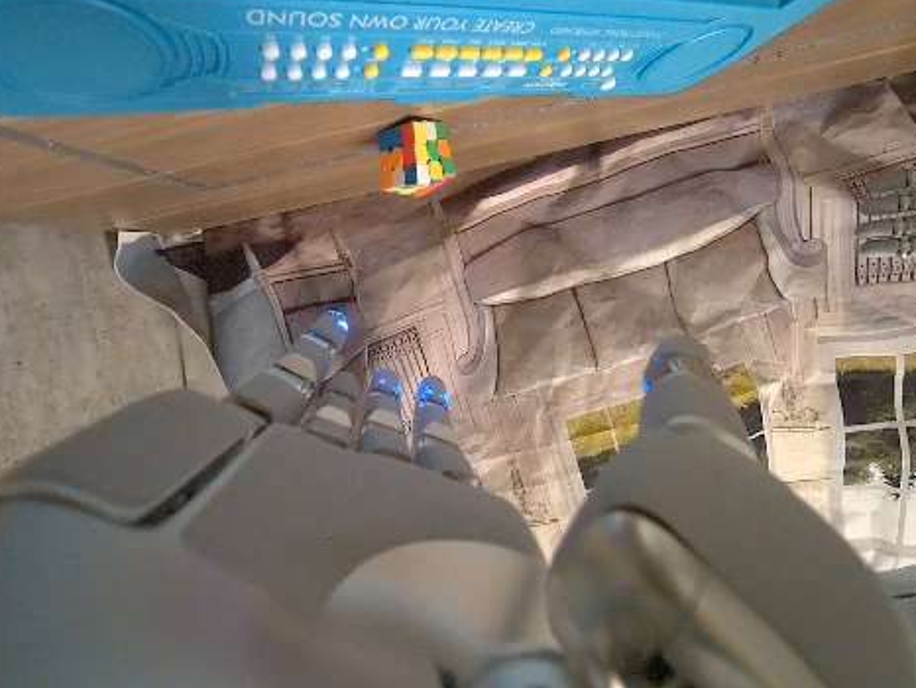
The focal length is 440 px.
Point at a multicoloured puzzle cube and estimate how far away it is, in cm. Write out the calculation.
Location: (415, 152)
Edges: (383, 165), (450, 150)
Size in the image = sqrt((450 - 383)**2 + (165 - 150)**2) = 69 px
Actual size ~ 7.3 cm
Distance from the camera = focal length * actual size / size in the image = 440 * 7.3 / 69 = 46.6 cm
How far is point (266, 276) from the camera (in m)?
0.816
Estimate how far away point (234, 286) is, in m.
0.801
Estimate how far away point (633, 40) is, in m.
0.243
